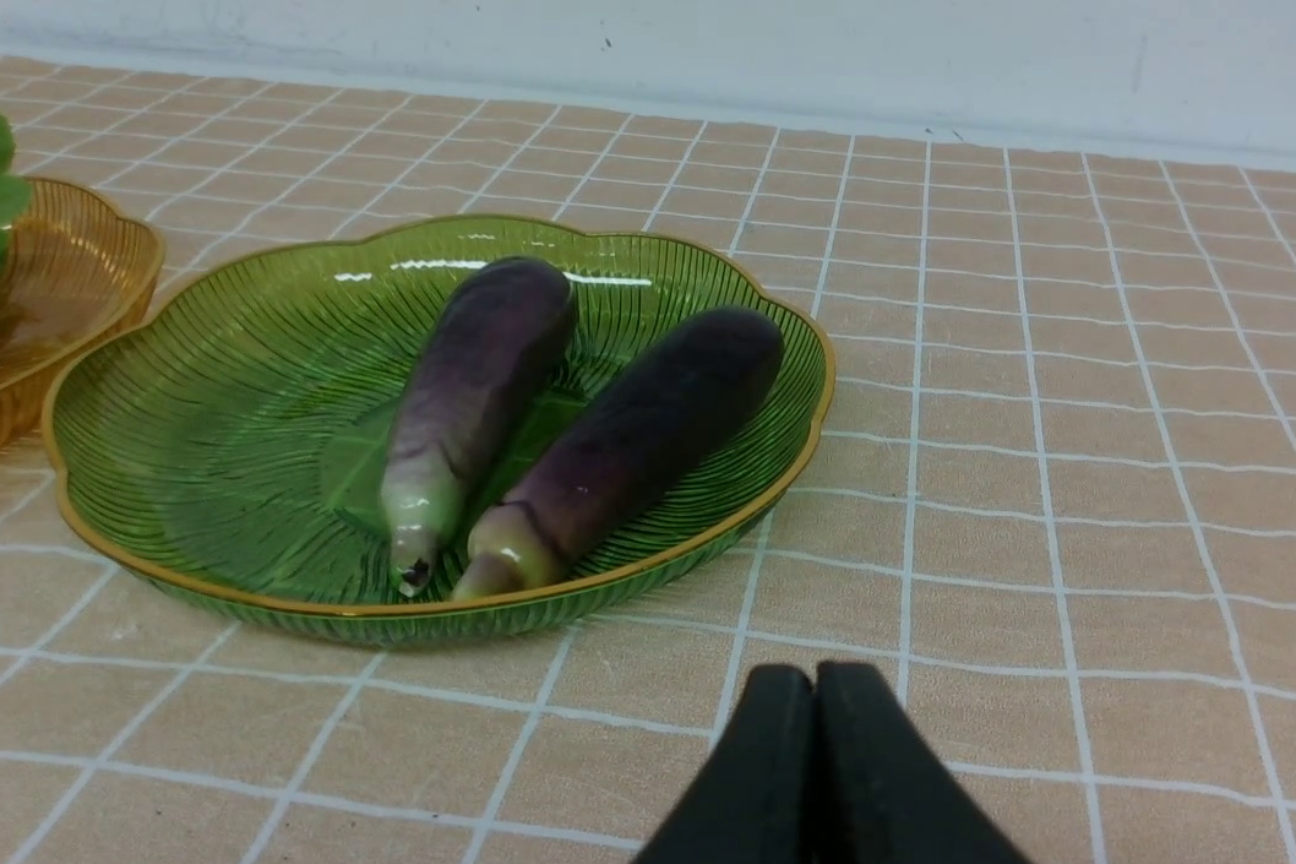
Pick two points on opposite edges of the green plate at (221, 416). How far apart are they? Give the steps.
True span ≈ 24.0 cm
Edge pixels: (61, 504), (833, 358)
Span in pixels = √((833 - 61)² + (504 - 358)²) = 786 px
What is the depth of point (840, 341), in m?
0.488
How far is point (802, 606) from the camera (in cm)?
34.5
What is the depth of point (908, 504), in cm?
39.2
